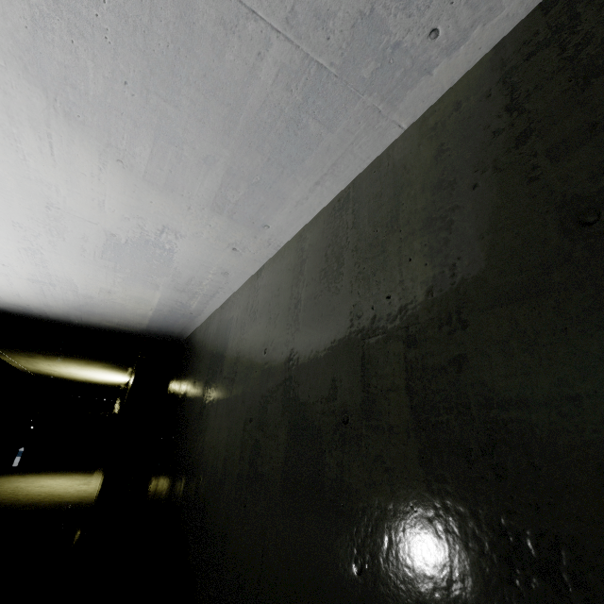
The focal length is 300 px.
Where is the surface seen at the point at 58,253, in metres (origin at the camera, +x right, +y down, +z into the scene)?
(-2.46, -0.49, 3.06)

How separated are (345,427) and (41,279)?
4214mm

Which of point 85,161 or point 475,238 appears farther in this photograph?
point 85,161

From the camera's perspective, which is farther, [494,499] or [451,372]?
[451,372]

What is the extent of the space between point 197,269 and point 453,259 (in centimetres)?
263

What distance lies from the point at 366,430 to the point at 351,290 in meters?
0.68

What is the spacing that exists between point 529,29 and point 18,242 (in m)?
4.03

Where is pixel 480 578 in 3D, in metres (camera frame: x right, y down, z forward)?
(0.45, 0.69, 0.76)

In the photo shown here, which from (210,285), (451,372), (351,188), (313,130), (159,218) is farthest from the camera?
(210,285)

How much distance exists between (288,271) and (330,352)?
95cm

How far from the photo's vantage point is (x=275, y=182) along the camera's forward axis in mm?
1979

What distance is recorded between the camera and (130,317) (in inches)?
187

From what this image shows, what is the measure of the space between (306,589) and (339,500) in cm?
40

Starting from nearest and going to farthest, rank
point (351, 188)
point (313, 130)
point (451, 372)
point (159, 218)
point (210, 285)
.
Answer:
1. point (451, 372)
2. point (313, 130)
3. point (351, 188)
4. point (159, 218)
5. point (210, 285)

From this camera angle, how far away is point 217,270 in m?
3.12

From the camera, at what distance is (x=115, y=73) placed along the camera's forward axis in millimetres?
1437

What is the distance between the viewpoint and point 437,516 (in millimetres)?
885

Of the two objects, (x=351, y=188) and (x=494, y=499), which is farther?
(x=351, y=188)

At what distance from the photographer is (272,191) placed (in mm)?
2051

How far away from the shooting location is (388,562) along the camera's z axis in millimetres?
974

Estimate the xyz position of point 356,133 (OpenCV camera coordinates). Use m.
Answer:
(0.29, -0.90, 1.62)

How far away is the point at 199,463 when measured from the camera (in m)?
2.85

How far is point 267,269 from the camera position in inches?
109
